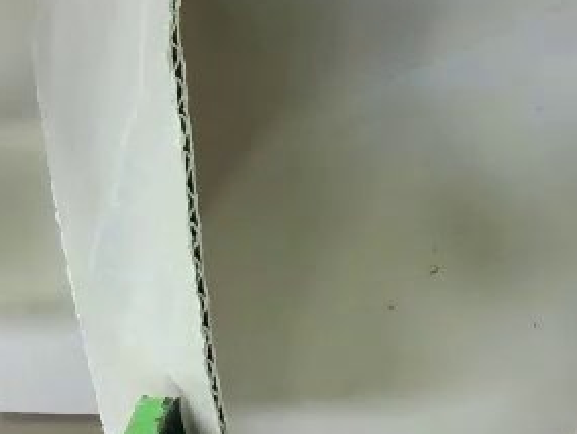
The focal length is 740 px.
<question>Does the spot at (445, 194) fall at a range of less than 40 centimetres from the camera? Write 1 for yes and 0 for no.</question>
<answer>1</answer>
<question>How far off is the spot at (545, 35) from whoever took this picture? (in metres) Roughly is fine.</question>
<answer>The spot at (545, 35) sits about 0.29 metres away.</answer>
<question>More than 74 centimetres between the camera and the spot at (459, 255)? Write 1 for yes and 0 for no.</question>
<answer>0</answer>
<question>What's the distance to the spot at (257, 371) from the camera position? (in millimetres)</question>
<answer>Looks like 349 millimetres.</answer>
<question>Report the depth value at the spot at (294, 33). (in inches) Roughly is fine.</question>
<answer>About 12 inches from the camera.</answer>
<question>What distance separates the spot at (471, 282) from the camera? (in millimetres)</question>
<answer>The camera is 318 millimetres from the spot at (471, 282).</answer>
